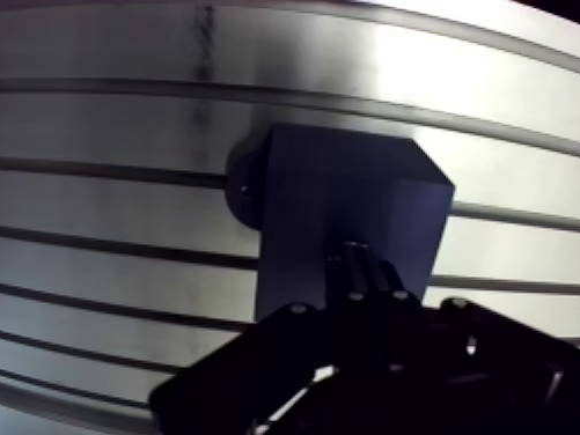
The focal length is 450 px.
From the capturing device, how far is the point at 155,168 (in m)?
0.238

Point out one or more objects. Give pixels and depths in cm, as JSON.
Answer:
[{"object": "block", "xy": [352, 208], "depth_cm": 17.1}]

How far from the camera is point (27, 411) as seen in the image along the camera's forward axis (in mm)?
321

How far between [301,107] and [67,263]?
0.592 feet

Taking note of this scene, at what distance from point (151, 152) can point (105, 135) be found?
2.8 centimetres

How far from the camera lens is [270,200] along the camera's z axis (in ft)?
0.552

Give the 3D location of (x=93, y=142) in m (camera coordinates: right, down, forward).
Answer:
(-0.111, -0.042, 0.231)

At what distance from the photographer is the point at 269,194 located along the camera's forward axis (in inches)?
6.58

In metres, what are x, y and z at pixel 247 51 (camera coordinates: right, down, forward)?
(-0.021, -0.083, 0.211)

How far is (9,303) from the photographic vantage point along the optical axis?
11.17 inches

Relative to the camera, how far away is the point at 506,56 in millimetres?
208

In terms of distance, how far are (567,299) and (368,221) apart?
212mm

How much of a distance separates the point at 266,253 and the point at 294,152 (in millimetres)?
43

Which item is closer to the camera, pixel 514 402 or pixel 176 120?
pixel 514 402

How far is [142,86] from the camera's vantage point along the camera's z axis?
0.735 ft

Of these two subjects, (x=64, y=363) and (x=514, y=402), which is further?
(x=64, y=363)

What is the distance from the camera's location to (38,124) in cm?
22.6
